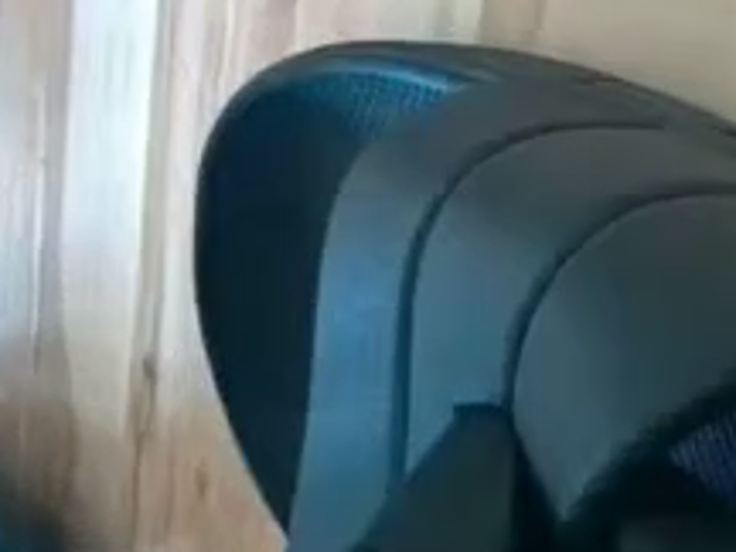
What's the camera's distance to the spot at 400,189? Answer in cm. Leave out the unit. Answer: 13.2
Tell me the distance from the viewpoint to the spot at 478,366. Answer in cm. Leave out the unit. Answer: 10.8
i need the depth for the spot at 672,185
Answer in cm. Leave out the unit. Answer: 11.0
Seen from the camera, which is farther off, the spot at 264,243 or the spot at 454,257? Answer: spot at 264,243
